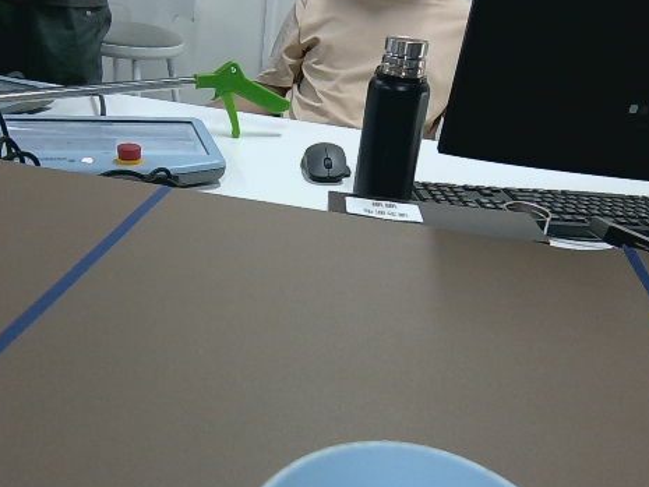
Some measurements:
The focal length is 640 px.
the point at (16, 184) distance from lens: 21 inches.
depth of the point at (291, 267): 18 inches.
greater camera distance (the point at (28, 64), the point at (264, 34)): The point at (264, 34).
